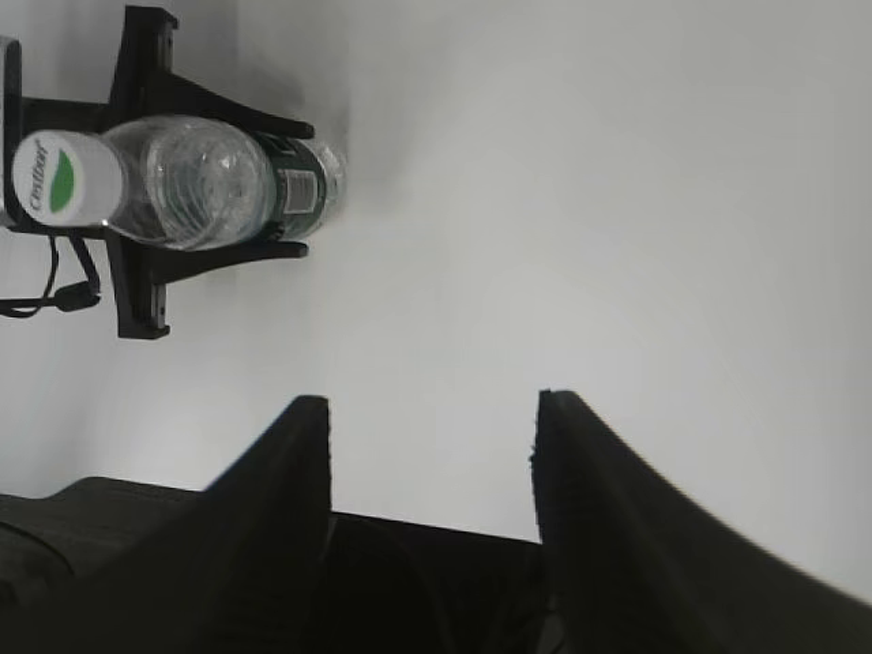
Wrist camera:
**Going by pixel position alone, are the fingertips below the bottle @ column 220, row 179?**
Yes

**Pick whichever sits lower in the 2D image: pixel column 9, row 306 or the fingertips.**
The fingertips

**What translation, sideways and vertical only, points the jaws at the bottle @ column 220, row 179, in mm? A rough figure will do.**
Left 87 mm / up 3 mm

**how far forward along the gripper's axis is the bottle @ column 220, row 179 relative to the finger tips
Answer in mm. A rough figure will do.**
Approx. 184 mm

